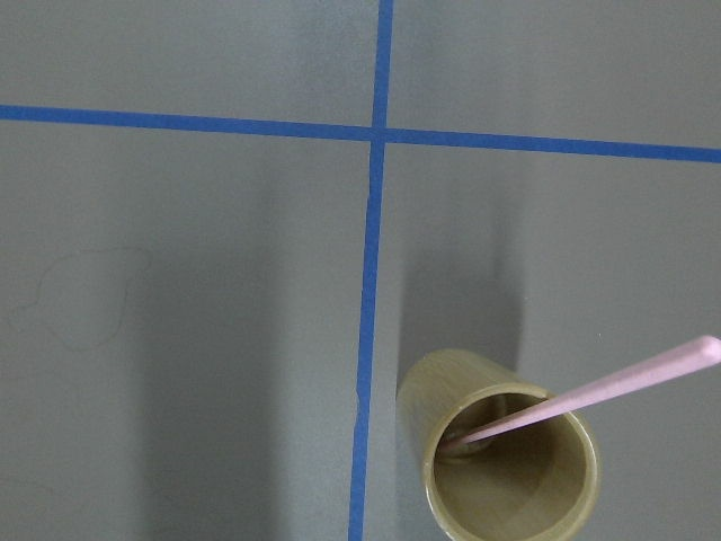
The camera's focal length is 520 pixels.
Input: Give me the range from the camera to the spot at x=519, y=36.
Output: around 0.37 m
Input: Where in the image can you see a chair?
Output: not in view
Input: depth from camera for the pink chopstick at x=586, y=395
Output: around 0.21 m
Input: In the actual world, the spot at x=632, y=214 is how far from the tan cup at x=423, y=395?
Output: around 0.21 m
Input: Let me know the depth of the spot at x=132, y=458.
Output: around 0.36 m
